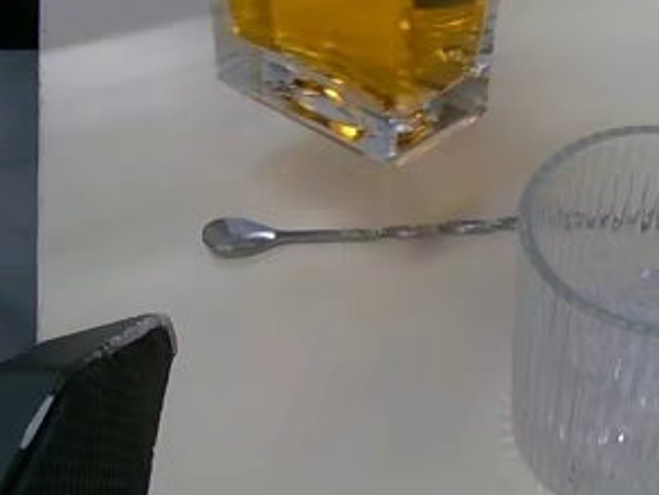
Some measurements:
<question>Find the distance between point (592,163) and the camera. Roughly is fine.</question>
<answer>approx. 23 cm</answer>
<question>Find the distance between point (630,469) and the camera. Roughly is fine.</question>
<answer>approx. 23 cm</answer>
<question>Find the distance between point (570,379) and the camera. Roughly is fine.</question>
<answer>approx. 21 cm</answer>
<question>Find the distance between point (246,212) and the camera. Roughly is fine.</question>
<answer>approx. 35 cm</answer>
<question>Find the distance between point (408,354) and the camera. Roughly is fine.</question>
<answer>approx. 30 cm</answer>
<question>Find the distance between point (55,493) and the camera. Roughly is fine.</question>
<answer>approx. 7 cm</answer>
